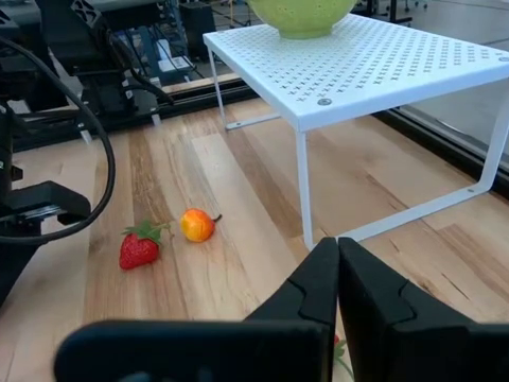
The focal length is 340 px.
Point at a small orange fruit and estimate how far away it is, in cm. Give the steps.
Position in the image: (196, 222)
Edges: (180, 221), (213, 230)
Apparent size = √((213 − 180)² + (230 − 221)²) = 34 px
Actual size ≈ 3.2 cm
Distance = focal length × actual size / apparent size = 340 × 3.2 / 34 = 32.0 cm
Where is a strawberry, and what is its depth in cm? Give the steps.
Position in the image: (140, 249)
Edges: (139, 265), (147, 220)
Apparent size = √((147 − 139)² + (265 − 220)²) = 46 px
Actual size ≈ 4.4 cm
Distance = focal length × actual size / apparent size = 340 × 4.4 / 46 = 32.5 cm
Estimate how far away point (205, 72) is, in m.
3.00
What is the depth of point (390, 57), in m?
0.32
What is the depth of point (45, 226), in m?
0.37
